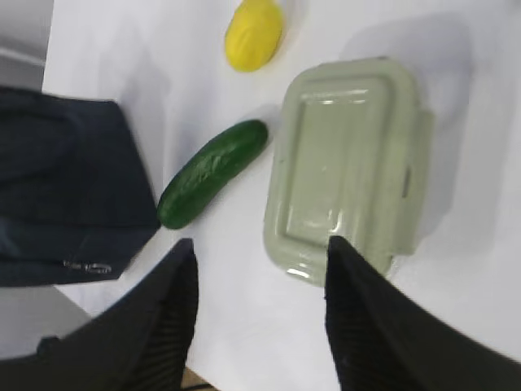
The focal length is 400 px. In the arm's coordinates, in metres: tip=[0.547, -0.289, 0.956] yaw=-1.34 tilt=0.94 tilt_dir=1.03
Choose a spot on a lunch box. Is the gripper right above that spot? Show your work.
Lunch box: pixel (347, 172)
Going straight down, the gripper lands at: (457, 256)
Offset right in the image ≈ -0.038 m
Offset up in the image ≈ 0.051 m
Image right, in the arm's axes = (cos(yaw), sin(yaw)) = (cos(-1.34), sin(-1.34)) = (0.229, -0.973)
Image up, in the arm's axes = (-sin(yaw), cos(yaw)) = (0.973, 0.229)
Move = offset right · image right + offset up · image up = -0.038 · (0.229, -0.973) + 0.051 · (0.973, 0.229) = (0.041, 0.049) m
Goal = tip + move = (0.547, -0.289) + (0.041, 0.049) = (0.588, -0.240) m
Distance to move = √(0.041² + 0.049²) = 0.064 m
Lined up (within 0.02 m)? 0.064 ≥ 0.02, so no
